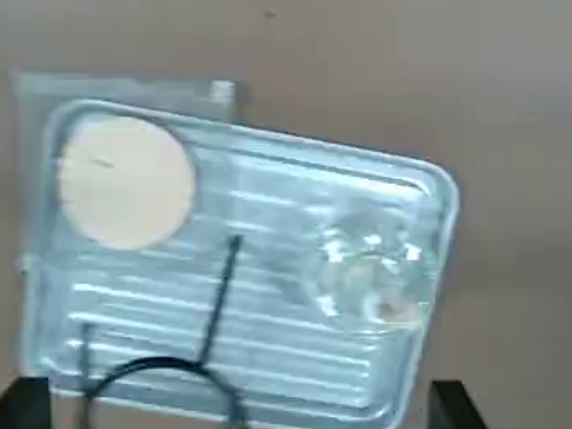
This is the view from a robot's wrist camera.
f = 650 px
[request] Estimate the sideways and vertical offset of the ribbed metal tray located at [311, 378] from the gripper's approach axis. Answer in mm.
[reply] right 26 millimetres, then down 121 millimetres
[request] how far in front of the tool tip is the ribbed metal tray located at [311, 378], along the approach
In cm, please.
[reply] 27.5 centimetres
